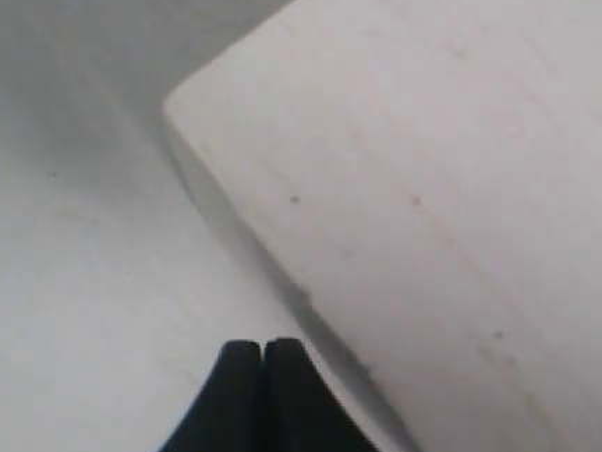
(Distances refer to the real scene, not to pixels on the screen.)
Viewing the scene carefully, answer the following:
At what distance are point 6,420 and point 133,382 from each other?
1.19 inches

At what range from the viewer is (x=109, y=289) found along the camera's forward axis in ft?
0.540

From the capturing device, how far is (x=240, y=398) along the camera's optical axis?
0.095 m

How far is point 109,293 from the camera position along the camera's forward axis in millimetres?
164

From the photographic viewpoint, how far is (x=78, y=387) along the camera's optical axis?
160 millimetres

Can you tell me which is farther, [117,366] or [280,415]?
[117,366]

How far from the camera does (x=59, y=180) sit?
0.169m

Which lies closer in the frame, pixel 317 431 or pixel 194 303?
pixel 317 431

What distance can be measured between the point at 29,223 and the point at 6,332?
0.027 meters

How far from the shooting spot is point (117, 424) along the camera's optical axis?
15.9cm

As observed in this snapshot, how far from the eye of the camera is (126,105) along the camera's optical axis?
173 millimetres

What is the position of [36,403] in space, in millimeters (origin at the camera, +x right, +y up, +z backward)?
(-62, -41, -159)

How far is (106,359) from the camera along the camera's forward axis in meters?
0.162

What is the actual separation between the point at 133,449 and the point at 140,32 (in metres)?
0.104

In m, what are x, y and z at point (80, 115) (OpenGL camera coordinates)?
(-0.057, 0.028, -0.172)

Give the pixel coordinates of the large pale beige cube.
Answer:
[467, 212]
